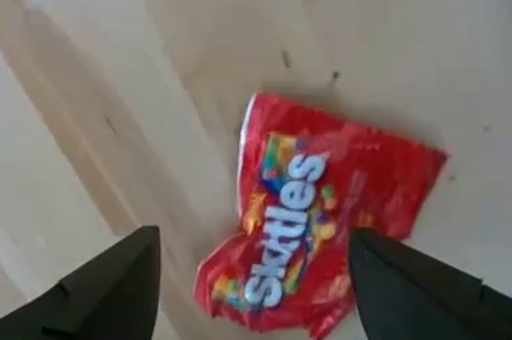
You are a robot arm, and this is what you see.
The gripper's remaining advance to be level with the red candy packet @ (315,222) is 3.8 cm.
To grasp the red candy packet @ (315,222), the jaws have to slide right.
